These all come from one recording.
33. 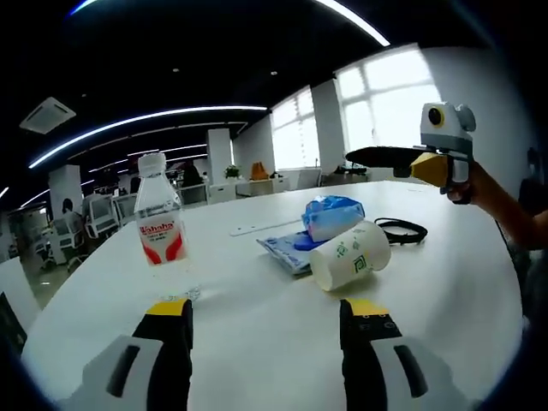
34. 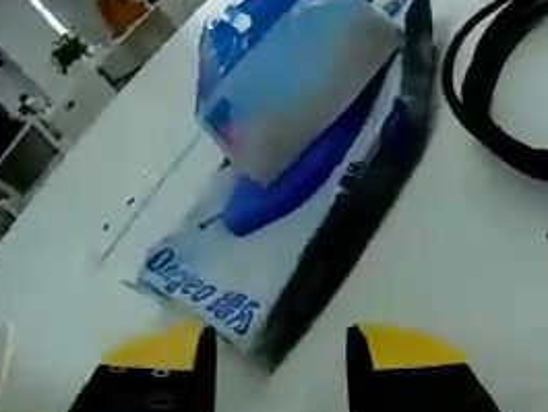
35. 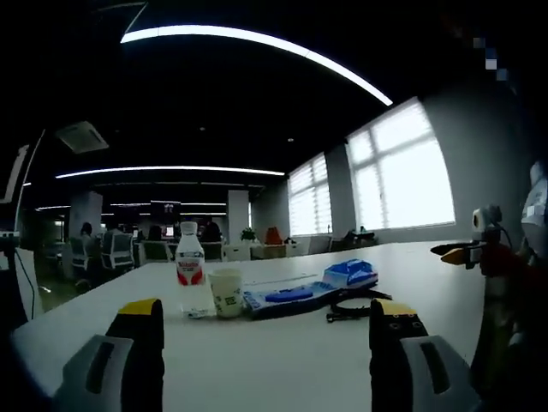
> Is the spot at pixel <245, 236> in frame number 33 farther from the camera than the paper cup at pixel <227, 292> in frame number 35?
yes
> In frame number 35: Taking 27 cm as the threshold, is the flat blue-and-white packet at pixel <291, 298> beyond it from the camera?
yes
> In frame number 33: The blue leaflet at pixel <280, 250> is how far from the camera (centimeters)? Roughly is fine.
28
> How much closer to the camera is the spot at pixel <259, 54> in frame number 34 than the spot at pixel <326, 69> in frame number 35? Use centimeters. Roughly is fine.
148
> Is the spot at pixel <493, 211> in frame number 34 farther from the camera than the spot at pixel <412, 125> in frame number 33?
no
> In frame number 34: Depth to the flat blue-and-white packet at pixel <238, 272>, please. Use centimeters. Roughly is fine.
20
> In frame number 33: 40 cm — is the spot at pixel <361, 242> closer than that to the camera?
yes
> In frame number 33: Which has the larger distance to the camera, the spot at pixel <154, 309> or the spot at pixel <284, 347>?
spot at pixel <284, 347>
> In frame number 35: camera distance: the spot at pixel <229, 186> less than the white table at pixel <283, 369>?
no
